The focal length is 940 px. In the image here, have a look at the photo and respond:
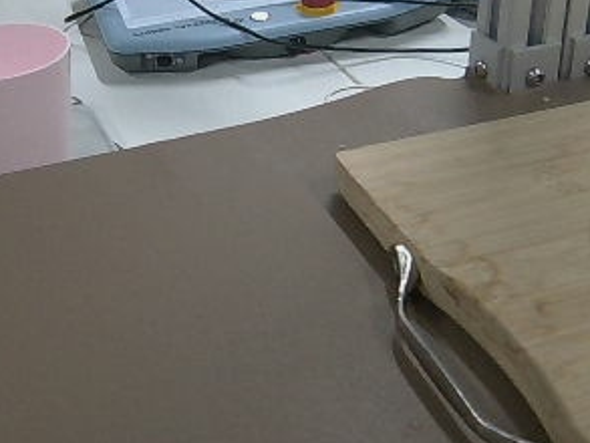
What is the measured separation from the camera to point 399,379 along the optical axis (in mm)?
304

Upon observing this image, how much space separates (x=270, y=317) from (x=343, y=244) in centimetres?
5.0

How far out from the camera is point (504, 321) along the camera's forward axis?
0.301 metres

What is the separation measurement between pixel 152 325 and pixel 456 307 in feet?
0.337

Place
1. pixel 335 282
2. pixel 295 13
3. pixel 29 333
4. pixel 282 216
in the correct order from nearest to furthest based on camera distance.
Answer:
pixel 29 333
pixel 335 282
pixel 282 216
pixel 295 13

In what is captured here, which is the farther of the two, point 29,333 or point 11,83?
point 11,83

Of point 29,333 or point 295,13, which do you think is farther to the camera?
point 295,13

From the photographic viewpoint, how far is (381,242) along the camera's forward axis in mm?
359

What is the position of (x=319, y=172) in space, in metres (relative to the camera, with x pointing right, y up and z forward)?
(0.010, 0.021, 0.407)

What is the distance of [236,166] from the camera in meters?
0.413

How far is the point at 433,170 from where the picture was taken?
14.80 inches

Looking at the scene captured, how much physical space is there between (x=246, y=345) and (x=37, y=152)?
8.80 inches

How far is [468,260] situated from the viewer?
32.7 centimetres

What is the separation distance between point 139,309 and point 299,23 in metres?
0.455

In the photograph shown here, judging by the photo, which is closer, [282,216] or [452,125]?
[282,216]

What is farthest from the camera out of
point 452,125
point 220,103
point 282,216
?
point 220,103

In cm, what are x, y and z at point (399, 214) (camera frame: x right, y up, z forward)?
(3.8, 0.3, 35.0)

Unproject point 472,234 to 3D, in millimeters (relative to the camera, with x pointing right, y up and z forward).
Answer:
(62, -4, 339)

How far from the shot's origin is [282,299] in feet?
1.104

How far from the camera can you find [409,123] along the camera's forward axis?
0.437 meters

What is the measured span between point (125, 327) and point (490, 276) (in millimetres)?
124

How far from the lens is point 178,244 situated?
365mm
